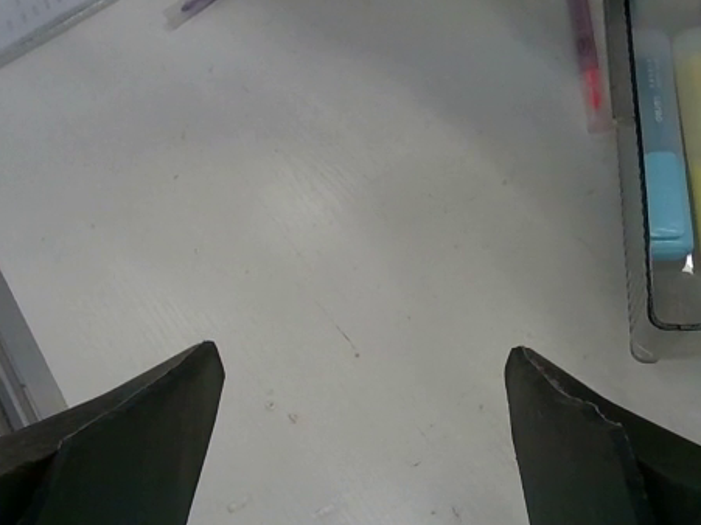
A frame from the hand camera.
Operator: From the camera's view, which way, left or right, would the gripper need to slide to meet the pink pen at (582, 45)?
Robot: right
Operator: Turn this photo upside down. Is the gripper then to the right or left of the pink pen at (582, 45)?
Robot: right
